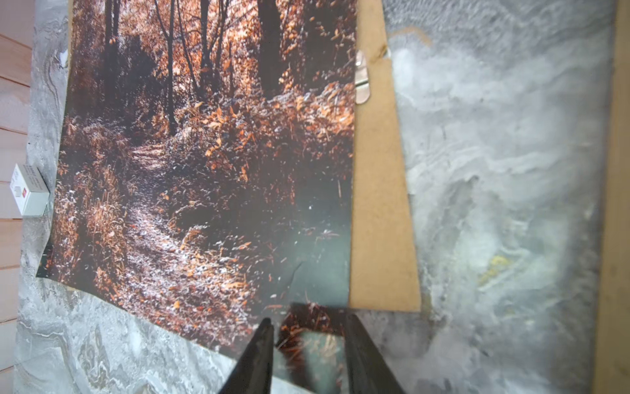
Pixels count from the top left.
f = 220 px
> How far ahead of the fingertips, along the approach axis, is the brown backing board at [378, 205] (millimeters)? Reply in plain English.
The forward offset of the brown backing board at [378, 205] from the gripper's fingertips along the approach axis is 19 mm.
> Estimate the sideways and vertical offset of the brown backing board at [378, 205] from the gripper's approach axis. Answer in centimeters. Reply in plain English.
The in-plane displacement from the gripper axis to the brown backing board at [378, 205] amounts to 3.0 cm right and 4.6 cm up.
